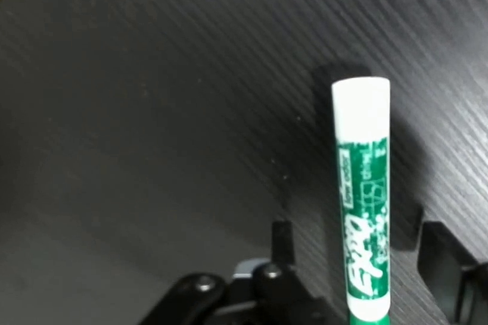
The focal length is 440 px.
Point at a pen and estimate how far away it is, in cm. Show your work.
Position in the image: (366, 211)
Opposite edges: (341, 210), (389, 210)
Apparent span = 389 − 341 = 48 px
Actual span ≈ 1.6 cm
Depth = focal length × actual span / apparent span = 440 × 1.6 / 48 = 14.7 cm
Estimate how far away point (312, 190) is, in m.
0.167
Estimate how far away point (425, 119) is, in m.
0.155
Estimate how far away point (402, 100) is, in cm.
15.2
